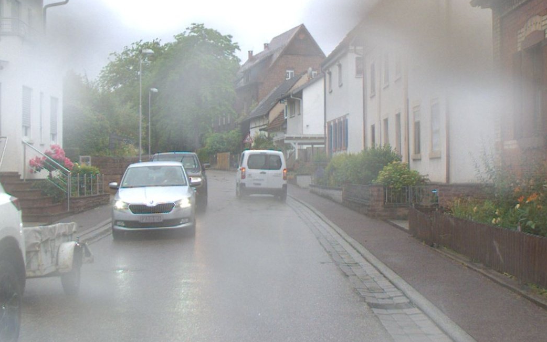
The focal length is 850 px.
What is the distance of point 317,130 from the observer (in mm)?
62991

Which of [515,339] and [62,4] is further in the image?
[62,4]

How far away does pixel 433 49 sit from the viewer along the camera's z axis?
2338cm

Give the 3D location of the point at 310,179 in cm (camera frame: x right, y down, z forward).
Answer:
(184, 41, 4194)

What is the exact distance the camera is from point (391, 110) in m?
30.8

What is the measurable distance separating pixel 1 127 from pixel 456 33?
1217 centimetres

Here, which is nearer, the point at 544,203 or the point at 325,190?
the point at 544,203

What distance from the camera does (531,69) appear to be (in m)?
15.3

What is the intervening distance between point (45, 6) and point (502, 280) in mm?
23694

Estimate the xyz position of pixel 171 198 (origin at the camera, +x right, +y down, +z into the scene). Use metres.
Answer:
(-2.01, 0.51, 16.71)

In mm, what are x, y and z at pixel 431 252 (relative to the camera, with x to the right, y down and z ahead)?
(2540, 1247, 13633)

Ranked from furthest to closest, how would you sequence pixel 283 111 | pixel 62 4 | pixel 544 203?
pixel 283 111
pixel 62 4
pixel 544 203

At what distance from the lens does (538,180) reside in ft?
42.9

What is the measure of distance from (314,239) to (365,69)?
21.9 meters

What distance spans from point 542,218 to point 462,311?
3620 mm

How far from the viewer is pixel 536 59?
50.1 feet

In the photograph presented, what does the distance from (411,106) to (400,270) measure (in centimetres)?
1574

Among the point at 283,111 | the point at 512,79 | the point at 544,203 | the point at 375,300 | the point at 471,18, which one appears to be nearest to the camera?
the point at 375,300

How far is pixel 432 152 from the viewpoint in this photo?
2353 centimetres

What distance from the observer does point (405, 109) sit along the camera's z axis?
27.7 metres

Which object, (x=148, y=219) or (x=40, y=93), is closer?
(x=148, y=219)

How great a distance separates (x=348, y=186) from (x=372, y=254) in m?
13.3

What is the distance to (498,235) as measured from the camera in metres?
10.4
